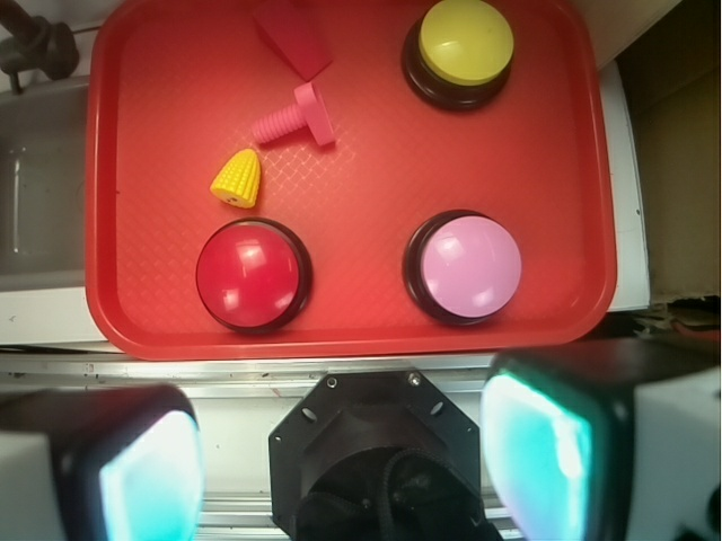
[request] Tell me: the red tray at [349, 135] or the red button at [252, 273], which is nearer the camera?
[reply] The red button sits closer.
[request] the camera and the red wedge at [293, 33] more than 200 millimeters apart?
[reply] Yes
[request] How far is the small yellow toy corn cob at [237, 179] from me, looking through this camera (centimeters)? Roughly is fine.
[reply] Somewhere near 27 centimeters.
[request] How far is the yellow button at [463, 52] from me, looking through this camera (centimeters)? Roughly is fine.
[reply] That's 27 centimeters.
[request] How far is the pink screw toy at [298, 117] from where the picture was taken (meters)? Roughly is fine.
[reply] Around 0.27 meters.
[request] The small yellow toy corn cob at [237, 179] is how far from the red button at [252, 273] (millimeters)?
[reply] Straight line: 70 millimeters.
